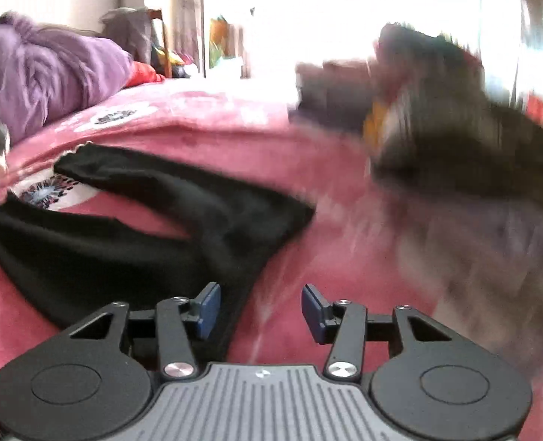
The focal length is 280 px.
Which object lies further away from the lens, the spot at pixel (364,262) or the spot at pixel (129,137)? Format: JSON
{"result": "spot at pixel (129,137)"}
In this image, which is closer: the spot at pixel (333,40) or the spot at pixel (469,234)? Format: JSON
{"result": "spot at pixel (469,234)"}
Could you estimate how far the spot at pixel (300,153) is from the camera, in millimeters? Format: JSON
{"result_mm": 409}
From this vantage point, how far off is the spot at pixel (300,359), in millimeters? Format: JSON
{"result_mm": 162}
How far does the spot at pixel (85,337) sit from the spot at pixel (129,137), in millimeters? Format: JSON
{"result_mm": 497}
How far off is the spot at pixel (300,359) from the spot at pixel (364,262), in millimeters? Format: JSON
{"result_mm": 109}
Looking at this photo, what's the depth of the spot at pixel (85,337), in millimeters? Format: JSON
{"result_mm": 65}
